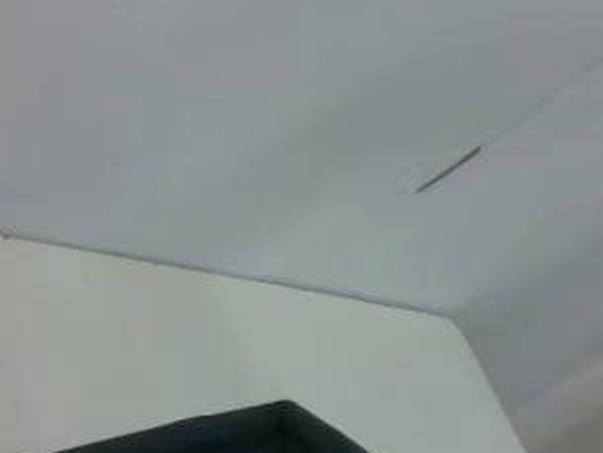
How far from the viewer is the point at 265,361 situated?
665 millimetres

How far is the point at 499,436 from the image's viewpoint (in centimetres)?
88.6

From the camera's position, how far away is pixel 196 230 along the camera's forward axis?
61.1cm

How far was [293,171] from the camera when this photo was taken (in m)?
0.598

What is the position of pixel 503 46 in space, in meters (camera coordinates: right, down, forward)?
(0.094, -0.083, 0.574)

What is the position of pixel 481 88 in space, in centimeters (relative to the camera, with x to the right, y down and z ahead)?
(8.8, -6.8, 60.2)

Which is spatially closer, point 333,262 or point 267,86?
point 267,86

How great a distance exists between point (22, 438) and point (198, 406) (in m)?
0.129

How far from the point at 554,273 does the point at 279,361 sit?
33.5 centimetres

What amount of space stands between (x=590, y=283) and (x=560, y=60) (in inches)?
16.93

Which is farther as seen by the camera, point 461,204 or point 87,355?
point 461,204

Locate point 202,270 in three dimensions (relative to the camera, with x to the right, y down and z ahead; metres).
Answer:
(-0.054, 0.024, 0.661)

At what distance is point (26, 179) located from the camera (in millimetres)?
503

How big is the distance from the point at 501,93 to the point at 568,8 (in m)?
0.065

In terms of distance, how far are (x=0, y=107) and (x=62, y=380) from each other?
0.412 feet

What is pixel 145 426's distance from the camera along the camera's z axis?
542 mm

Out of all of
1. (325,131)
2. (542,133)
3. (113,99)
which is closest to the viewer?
(113,99)

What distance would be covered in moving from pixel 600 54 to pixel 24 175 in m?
0.301

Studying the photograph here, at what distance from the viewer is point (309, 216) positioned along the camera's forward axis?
0.655 metres

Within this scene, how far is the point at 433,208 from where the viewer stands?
2.365 feet

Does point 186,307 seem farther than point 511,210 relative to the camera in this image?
No

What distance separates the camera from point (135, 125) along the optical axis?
19.74 inches

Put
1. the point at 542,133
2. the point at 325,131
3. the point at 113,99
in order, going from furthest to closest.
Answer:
the point at 542,133 > the point at 325,131 > the point at 113,99
